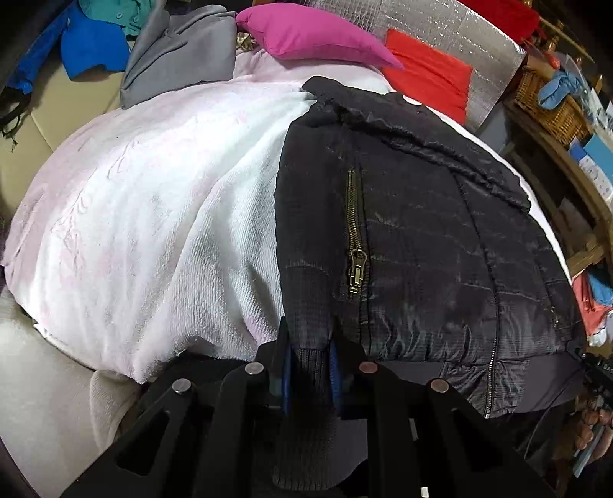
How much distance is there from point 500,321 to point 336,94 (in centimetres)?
36.1

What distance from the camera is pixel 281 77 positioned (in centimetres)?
44.6

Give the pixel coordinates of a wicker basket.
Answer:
(562,122)

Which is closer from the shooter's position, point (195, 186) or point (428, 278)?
point (428, 278)

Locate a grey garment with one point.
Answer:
(179,57)

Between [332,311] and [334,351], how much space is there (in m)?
0.030

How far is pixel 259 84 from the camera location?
402 millimetres

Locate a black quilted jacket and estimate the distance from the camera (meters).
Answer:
(421, 238), 0.182 meters

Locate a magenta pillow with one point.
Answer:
[306, 32]

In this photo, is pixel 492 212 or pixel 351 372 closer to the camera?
pixel 351 372

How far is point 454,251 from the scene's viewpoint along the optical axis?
18.1cm

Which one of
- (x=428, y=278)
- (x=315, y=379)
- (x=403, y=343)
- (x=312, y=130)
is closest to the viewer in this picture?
(x=315, y=379)

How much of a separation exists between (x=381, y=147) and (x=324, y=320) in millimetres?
247

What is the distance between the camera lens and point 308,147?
0.206 metres

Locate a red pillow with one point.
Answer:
(428, 72)

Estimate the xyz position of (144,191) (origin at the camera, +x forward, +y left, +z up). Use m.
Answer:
(0.192, 0.167, 0.073)

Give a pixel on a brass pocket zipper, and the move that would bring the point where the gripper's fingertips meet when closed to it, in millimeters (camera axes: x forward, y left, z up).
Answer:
(354,233), offset (35, -34, 55)

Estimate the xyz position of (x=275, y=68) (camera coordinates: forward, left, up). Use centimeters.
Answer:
(44.0, 7.9, 48.6)

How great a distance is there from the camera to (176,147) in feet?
0.752

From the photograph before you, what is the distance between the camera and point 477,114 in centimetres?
74.4

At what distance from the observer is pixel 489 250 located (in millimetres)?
194

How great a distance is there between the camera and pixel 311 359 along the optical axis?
0.102m
